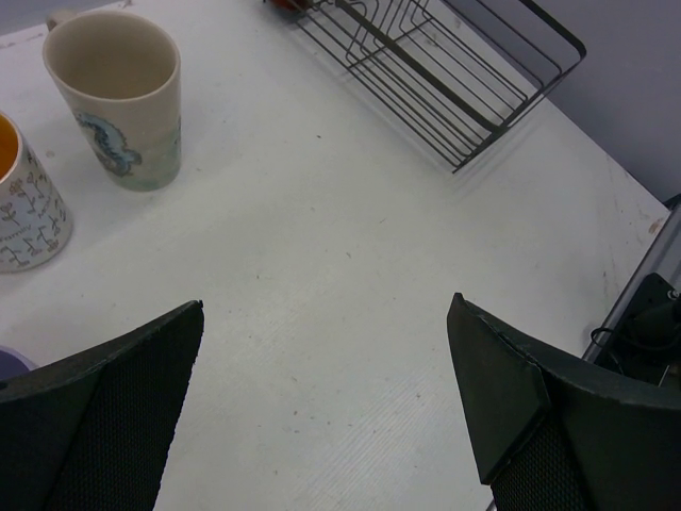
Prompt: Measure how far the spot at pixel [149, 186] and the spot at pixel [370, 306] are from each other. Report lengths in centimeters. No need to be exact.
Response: 25 centimetres

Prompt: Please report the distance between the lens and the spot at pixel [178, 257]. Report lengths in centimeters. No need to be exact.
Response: 40 centimetres

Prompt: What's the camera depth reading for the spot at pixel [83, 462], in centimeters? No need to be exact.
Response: 8 centimetres

